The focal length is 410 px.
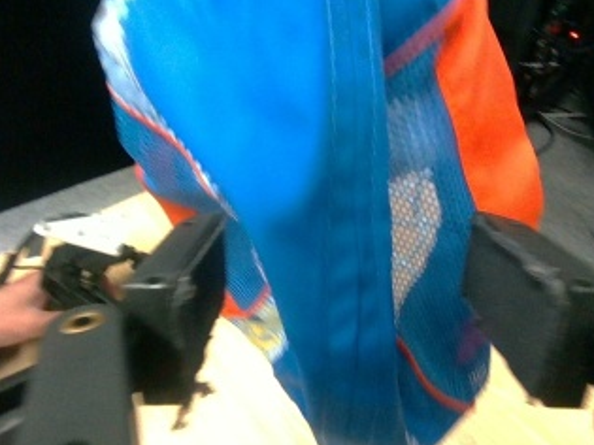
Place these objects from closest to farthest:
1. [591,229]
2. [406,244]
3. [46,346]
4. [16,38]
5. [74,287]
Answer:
[46,346], [406,244], [74,287], [16,38], [591,229]

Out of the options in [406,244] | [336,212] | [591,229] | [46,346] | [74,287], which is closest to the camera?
[46,346]

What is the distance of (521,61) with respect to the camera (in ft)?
5.471

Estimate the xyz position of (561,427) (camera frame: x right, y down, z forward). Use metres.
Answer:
(0.240, 0.186, 0.365)

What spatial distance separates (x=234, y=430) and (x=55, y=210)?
1436 millimetres

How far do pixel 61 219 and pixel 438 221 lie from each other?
36.8 centimetres

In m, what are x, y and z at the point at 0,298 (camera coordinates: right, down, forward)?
(-0.290, 0.075, 0.404)

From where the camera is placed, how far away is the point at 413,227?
0.111 metres

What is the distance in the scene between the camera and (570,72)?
5.963 ft

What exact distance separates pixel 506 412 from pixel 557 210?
1352 millimetres

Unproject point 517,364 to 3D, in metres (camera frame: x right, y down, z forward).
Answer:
(0.042, 0.027, 0.077)

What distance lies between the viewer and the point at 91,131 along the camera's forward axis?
4.826 ft

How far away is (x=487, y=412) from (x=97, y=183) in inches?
62.30

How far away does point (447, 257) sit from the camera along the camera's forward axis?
0.109 metres

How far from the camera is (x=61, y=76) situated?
1.304m

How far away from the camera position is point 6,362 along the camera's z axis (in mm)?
438

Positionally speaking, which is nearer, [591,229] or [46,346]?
[46,346]

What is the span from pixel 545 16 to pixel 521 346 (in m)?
1.974

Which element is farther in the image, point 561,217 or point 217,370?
point 561,217

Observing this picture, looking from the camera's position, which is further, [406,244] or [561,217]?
[561,217]

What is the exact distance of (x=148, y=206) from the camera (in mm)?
608

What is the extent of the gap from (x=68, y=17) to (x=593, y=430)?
149.8 centimetres

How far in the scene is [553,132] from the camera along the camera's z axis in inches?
72.00
